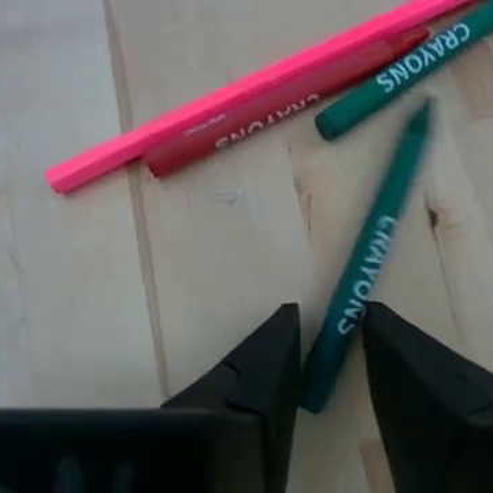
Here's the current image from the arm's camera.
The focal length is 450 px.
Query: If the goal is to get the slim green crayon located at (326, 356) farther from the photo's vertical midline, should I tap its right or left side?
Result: Left.
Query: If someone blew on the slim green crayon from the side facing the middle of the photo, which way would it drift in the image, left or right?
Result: Right.
